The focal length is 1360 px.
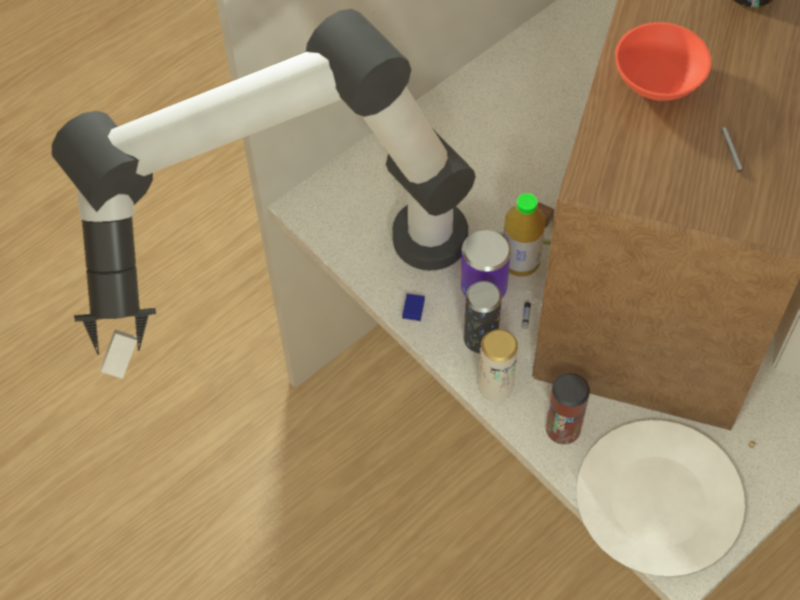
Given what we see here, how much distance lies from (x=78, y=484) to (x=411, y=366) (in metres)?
0.71

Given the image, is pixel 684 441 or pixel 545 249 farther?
pixel 545 249

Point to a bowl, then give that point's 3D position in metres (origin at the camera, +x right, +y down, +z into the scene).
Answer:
[662, 60], at (0.341, -0.311, 1.764)

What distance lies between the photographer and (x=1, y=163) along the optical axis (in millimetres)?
3088

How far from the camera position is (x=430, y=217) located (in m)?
2.07

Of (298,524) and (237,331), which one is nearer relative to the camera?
(298,524)

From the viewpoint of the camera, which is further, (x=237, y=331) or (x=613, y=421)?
(x=237, y=331)

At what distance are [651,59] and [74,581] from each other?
1.51 meters

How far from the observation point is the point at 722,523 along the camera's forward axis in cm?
192.3

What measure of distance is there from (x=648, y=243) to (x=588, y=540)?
1072 mm

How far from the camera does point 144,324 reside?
1.83m

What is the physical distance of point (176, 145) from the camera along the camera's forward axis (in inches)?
67.78

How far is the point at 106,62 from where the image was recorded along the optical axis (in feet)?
10.62

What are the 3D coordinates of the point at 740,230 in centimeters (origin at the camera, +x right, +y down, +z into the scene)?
(41.0, -8.4, 163.2)

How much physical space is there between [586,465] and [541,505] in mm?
697

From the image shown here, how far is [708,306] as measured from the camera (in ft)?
5.75

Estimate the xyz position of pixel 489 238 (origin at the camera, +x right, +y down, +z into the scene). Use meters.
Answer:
(0.136, -0.093, 2.061)

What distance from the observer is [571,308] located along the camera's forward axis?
1.86 m
